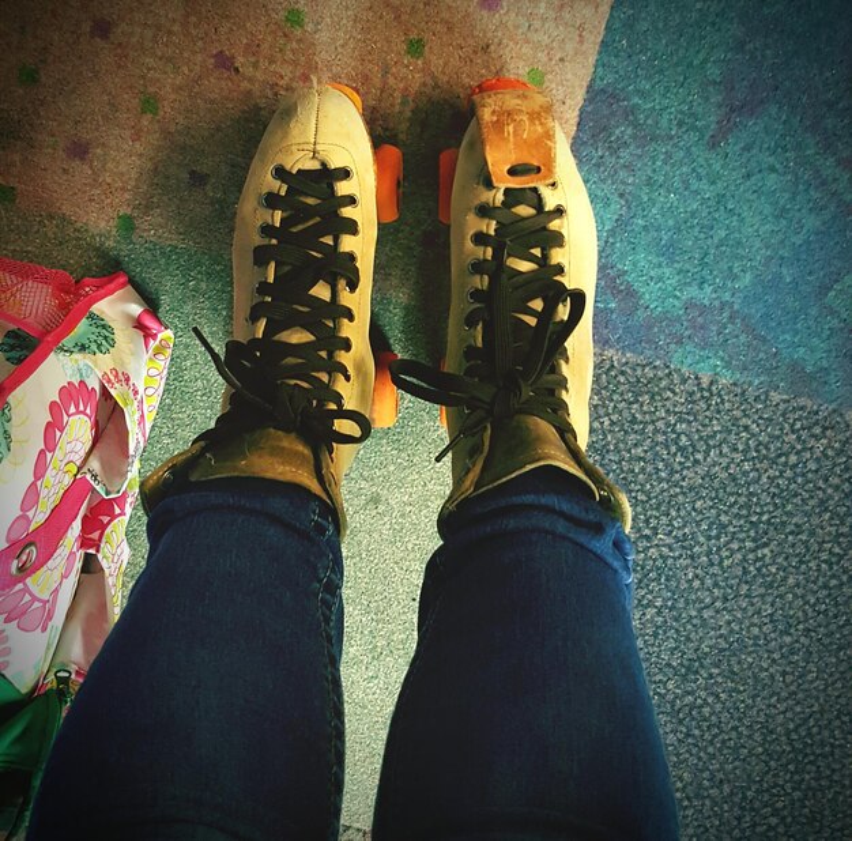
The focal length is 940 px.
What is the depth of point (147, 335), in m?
0.70
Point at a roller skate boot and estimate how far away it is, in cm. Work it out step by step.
Position in the image: (513, 300)
Edge pixels: (509, 79), (517, 471)
Apparent size = √((517 − 509)² + (471 − 79)²) = 392 px
Physical size ≈ 27.5 cm
Distance = focal length × physical size ÷ apparent size = 940 × 27.5 ÷ 392 = 65.9 cm
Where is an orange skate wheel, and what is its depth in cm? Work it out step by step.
Position in the image: (388, 183)
Edge pixels: (388, 144), (388, 221)
Apparent size = 221 − 144 = 77 px
Physical size ≈ 5.6 cm
Distance = focal length × physical size ÷ apparent size = 940 × 5.6 ÷ 77 = 68.4 cm
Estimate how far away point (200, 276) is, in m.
0.71
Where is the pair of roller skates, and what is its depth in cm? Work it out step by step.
Position in the image: (331, 283)
Edge pixels: (143, 483), (584, 189)
Apparent size = √((584 − 143)² + (483 − 189)²) = 530 px
Physical size ≈ 37.4 cm
Distance = focal length × physical size ÷ apparent size = 940 × 37.4 ÷ 530 = 66.3 cm
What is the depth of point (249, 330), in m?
0.67
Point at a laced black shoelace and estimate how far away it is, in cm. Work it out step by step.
Position in the image: (286, 308)
Edge pixels: (281, 427), (319, 169)
Apparent size = √((319 − 281)² + (427 − 169)²) = 261 px
Physical size ≈ 18.2 cm
Distance = focal length × physical size ÷ apparent size = 940 × 18.2 ÷ 261 = 65.5 cm
